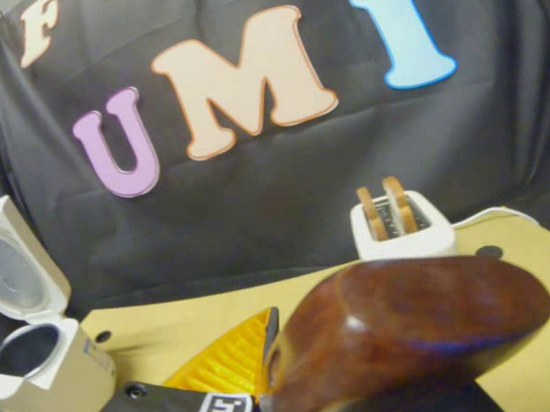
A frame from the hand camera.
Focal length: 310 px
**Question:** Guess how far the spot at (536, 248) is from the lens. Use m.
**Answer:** Close to 0.421 m.

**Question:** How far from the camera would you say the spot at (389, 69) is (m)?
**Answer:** About 0.608 m.

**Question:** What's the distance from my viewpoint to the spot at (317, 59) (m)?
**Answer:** 0.636 m from the camera.

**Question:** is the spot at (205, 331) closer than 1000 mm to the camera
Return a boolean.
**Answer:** true

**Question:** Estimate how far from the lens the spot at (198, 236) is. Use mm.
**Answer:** Depth: 820 mm.

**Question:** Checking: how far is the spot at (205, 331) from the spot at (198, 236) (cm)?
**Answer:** Looks like 32.9 cm.

